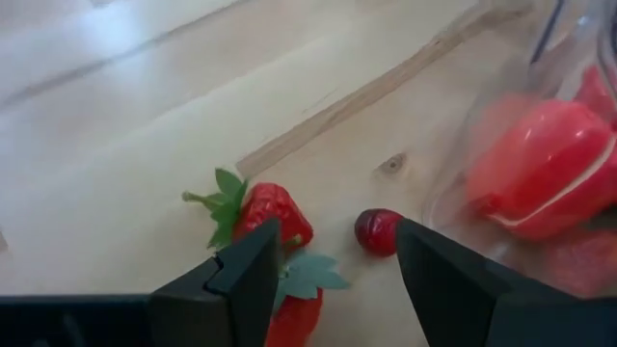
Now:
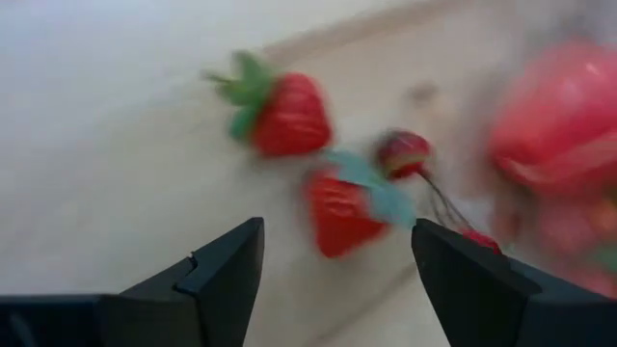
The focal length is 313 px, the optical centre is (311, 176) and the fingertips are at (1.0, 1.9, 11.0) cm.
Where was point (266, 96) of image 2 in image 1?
[239, 206]
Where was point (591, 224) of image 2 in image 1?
[599, 265]
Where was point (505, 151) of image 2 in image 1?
[483, 205]
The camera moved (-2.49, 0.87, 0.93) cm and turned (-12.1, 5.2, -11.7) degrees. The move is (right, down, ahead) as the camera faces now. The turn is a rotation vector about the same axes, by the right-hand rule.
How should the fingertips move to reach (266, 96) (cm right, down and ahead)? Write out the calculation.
Match in image 1: (239, 206)
Lens distortion: small
Without the rotation = (239, 206) rotated by (12.1, -5.2, 11.7) degrees = (210, 121)
Parallax in x = 210 - 266 = -56 px
Pixels from centre = 210 - 311 = -101 px
Depth = (focal length * move right - pixels from centre * move ahead) / parallax = (313 * (-2.49) - (-101) * 0.93) / (-56) = (-779.37 - (-93.93)) / (-56) = -685.44 / (-56) = 12.2 cm
Right of the camera = (x - centre x) * depth / focal length = (266 - 311) * 12.2 / 313 = -1.8 cm
Down from the camera = (y - centre y) * depth / focal length = (96 - 176) * 12.2 / 313 = -3.1 cm
Offset = (right, down, depth) - fingertips = (-1.8, -3.1, 12.2) - (1.0, 1.9, 11.0) = (-2.8, -5.0, 1.2) cm
Would closing now pinch that exact spot? no
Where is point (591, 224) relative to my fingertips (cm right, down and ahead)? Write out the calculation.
Match in image 1: (599, 265)
Lens distortion: small
Without the rotation = (599, 265) rotated by (12.1, -5.2, 11.7) degrees = (524, 240)
Parallax in x = 524 - 591 = -67 px
Pixels from centre = 524 - 311 = 213 px
Depth = (focal length * move right - pixels from centre * move ahead) / parallax = (313 * (-2.49) - 213 * 0.93) / (-67) = (-779.37 - 198.09) / (-67) = -977.46 / (-67) = 14.6 cm
Right of the camera: about 13.3 cm
Down from the camera: about 2.3 cm
Offset = (right, down, depth) - fingertips = (13.3, 2.3, 14.6) - (1.0, 1.9, 11.0) = (12.3, 0.4, 3.6) cm
Would closing now pinch that exact spot? no
